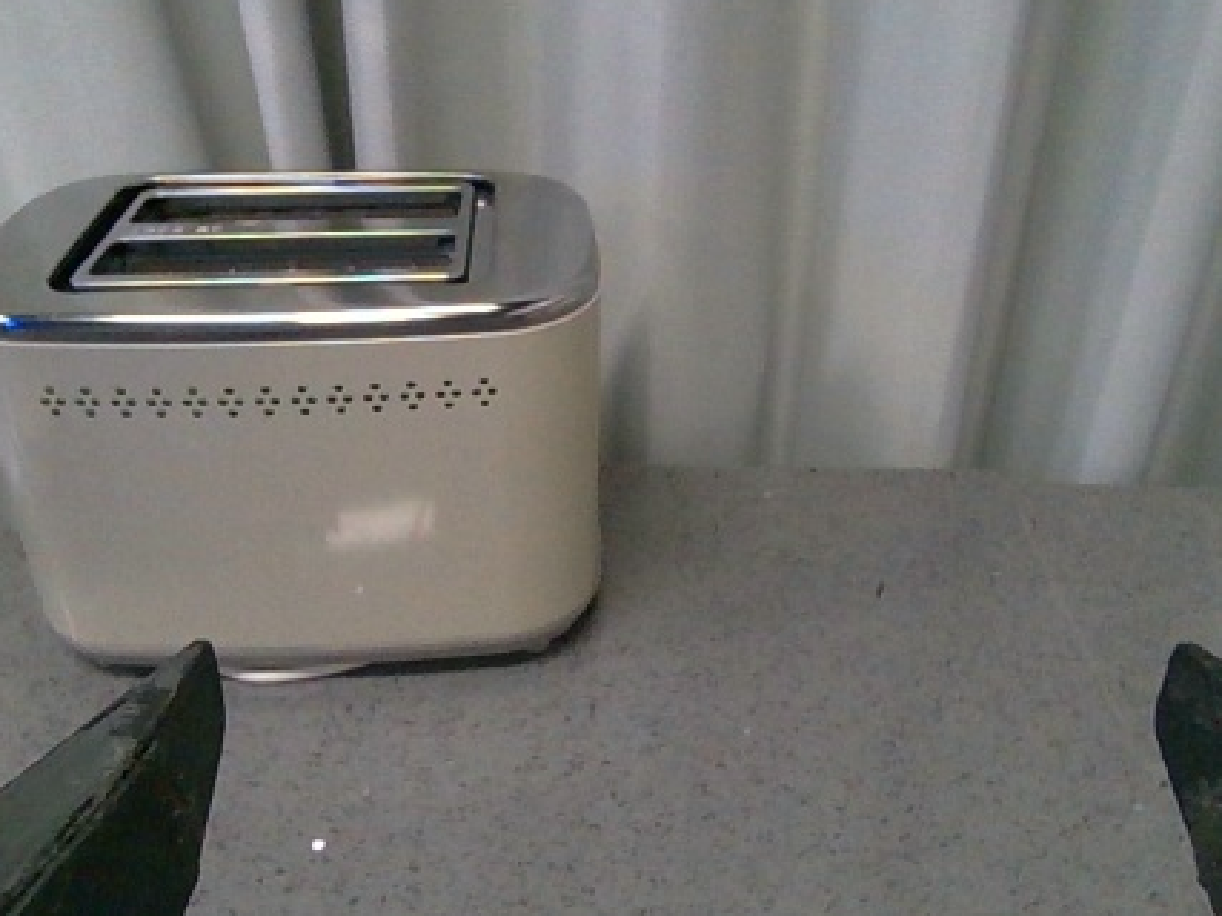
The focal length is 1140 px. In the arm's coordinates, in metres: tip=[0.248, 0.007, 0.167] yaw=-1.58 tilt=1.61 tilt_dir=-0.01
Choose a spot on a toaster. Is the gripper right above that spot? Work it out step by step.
Toaster: pixel (290, 405)
Where the gripper would land: below the picture
Gap right in the picture: about -0.118 m
Gap up in the picture: about 0.295 m
Picture right, in the arm's axes = (cos(yaw), sin(yaw)) = (cos(-1.58), sin(-1.58)) = (-0.009, -1.000)
Picture up, in the arm's axes = (-sin(yaw), cos(yaw)) = (1.000, -0.009)
Move = gap right * picture right + gap up * picture up = -0.118 * (-0.009, -1.000) + 0.295 * (1.000, -0.009) = (0.296, 0.115) m
Target = tip + move = (0.248, 0.007) + (0.296, 0.115) = (0.544, 0.122) m
Length of the move = sqrt(0.296^2 + 0.115^2) = 0.318 m
Lined up (within 0.02 m)? 0.318 >= 0.02, so no
